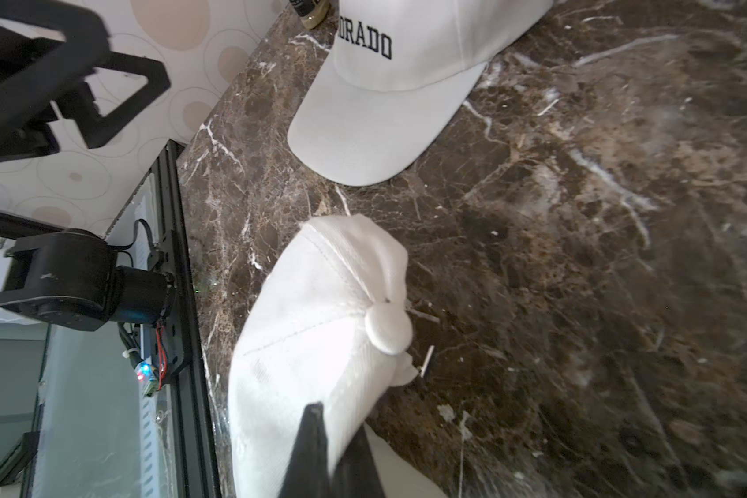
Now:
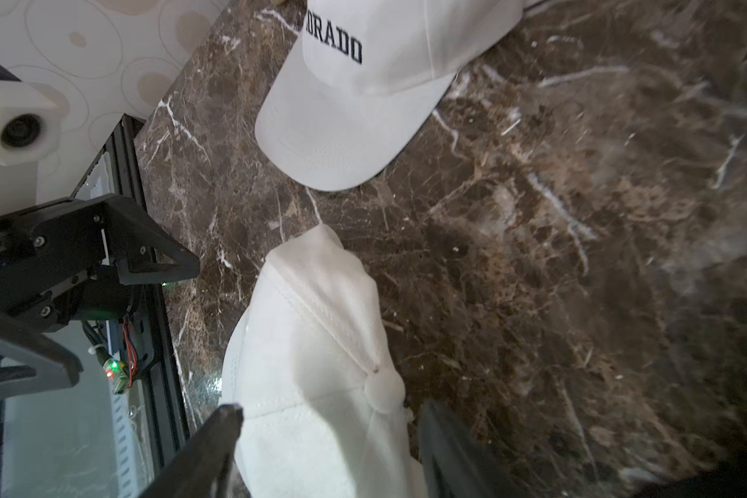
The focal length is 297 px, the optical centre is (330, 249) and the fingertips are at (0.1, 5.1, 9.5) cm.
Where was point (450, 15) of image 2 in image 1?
[479, 0]
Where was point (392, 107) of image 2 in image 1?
[423, 100]
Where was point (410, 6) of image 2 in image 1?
out of view
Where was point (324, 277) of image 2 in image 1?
[357, 229]
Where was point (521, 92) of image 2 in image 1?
[557, 73]
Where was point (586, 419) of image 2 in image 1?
[664, 412]
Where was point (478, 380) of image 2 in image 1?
[527, 370]
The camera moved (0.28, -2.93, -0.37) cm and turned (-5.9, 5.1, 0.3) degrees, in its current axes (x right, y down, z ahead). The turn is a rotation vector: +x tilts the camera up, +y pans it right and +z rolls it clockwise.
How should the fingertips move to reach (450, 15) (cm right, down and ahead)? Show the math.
Same point in image 1: (479, 0)
Lens distortion: small
Without the rotation = (479, 0) rotated by (5.9, -5.1, -0.3) degrees = (458, -46)
Shift in y = -46 - 15 = -61 px
Pixels from centre = -46 - 249 = -295 px
Depth = (focal length × move down - pixels from centre × move ahead) / shift = (297 × (-2.93) - (-295) × (-0.37)) / (-61) = (-870.21 - 109.15) / (-61) = -979.36 / (-61) = 16.1 cm
Right of the camera ≈ 6.5 cm
Down from the camera ≈ -11.9 cm
Offset = (right, down, depth) - fingertips = (6.5, -11.9, 16.1) - (0.1, 5.1, 9.5) = (6.4, -17.0, 6.6) cm
Between the fingers? no
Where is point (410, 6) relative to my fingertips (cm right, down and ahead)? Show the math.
Same point in image 1: out of view, so can't triangulate
Depth ≈ 16.6 cm
Right of the camera ≈ 4.5 cm
Down from the camera ≈ -12.7 cm
Offset = (right, down, depth) - fingertips = (4.5, -12.7, 16.6) - (0.1, 5.1, 9.5) = (4.4, -17.8, 7.1) cm
Between the fingers? no
